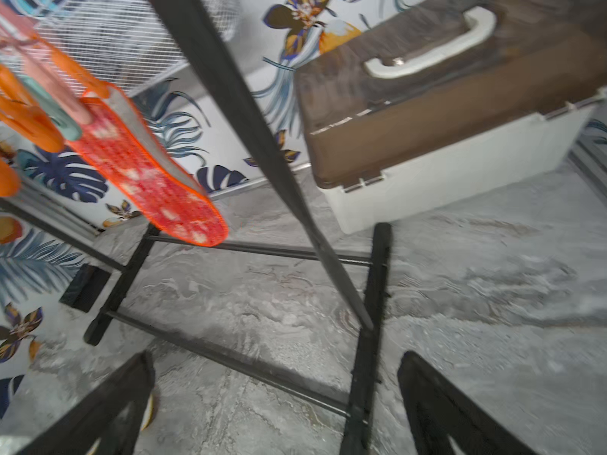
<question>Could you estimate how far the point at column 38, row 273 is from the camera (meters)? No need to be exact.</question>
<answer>roughly 0.65 m</answer>
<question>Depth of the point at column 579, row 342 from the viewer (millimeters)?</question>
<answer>roughly 300 mm</answer>
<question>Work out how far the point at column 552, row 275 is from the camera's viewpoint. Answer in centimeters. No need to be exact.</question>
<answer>roughly 34 cm</answer>
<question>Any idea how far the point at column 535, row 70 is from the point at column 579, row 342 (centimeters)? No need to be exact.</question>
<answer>roughly 27 cm</answer>
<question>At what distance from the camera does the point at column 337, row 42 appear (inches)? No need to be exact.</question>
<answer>roughly 17 in</answer>
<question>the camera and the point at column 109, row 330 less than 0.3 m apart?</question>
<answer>no</answer>
